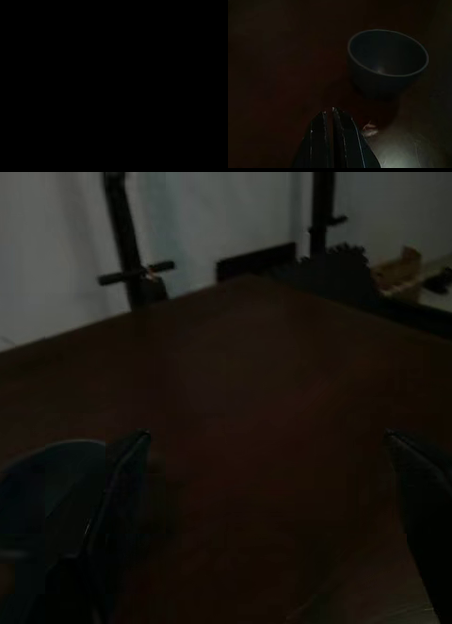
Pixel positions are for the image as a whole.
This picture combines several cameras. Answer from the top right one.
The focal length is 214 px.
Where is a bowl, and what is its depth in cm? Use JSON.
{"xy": [387, 61], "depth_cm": 27.0}
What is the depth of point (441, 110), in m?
0.243
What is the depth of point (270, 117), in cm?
23.7
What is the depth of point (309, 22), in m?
0.393
